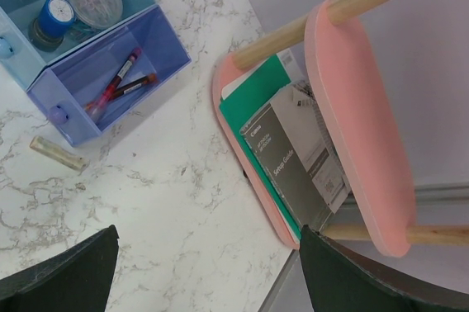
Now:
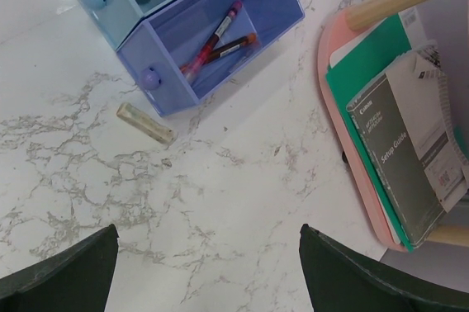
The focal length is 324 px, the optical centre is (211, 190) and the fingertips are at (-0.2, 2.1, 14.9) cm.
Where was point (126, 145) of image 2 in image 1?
[40, 173]
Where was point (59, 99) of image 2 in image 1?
out of view
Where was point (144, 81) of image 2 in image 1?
[53, 117]
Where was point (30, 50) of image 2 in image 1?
out of view
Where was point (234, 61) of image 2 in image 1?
[137, 97]
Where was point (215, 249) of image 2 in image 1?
[132, 261]
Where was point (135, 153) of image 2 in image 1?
[50, 180]
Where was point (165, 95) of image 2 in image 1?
[74, 128]
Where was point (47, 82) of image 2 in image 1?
out of view
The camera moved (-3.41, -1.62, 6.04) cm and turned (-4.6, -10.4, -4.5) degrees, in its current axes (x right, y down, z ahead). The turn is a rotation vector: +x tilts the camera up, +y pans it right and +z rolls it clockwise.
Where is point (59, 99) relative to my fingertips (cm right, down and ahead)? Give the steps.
In image 1: out of view, so can't triangulate
Depth ≈ 27.8 cm
Right of the camera ≈ -13.2 cm
Down from the camera ≈ -7.9 cm
From the fingertips = (right, down, depth) − fingertips = (-13.2, -7.9, 27.8) − (-0.2, 2.1, 14.9) = (-13.0, -10.0, 12.9) cm
Is that point where the fingertips would close? no
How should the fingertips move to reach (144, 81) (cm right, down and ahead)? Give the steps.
In image 1: (53, 117)
Lens distortion: small, but the shift is too small to rely on once the turn is undone
Depth ≈ 27.7 cm
Right of the camera = (x − centre x) × depth / focal length = (144 − 211) × 27.7 / 324 = -5.7 cm
Down from the camera = (y − centre y) × depth / focal length = (81 − 190) × 27.7 / 324 = -9.3 cm
From the fingertips = (right, down, depth) − fingertips = (-5.7, -9.3, 27.7) − (-0.2, 2.1, 14.9) = (-5.5, -11.4, 12.8) cm
Is that point where the fingertips would close? no
